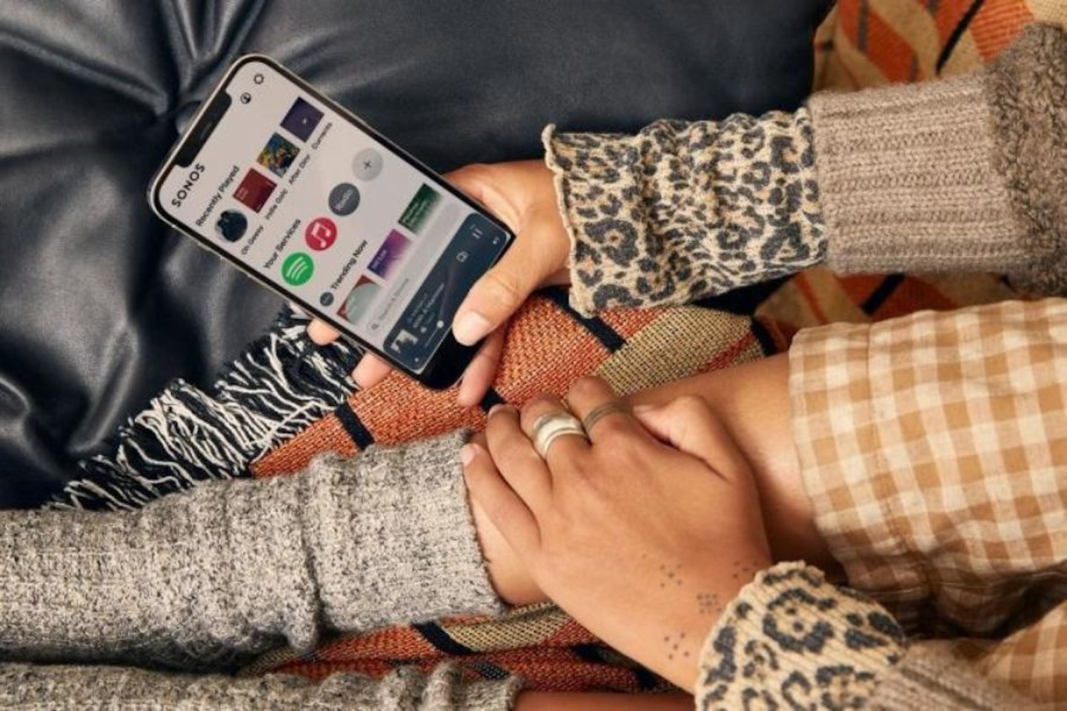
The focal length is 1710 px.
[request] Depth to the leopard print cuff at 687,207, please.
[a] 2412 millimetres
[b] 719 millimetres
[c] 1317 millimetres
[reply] b
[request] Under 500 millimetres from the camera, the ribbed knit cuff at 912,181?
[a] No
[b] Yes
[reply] a
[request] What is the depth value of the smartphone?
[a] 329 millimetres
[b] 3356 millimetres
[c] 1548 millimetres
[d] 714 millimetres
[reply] d
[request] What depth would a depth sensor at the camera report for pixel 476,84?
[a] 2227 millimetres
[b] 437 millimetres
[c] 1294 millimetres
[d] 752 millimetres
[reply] d
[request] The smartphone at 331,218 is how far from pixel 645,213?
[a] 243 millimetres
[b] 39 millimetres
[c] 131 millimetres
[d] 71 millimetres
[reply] c
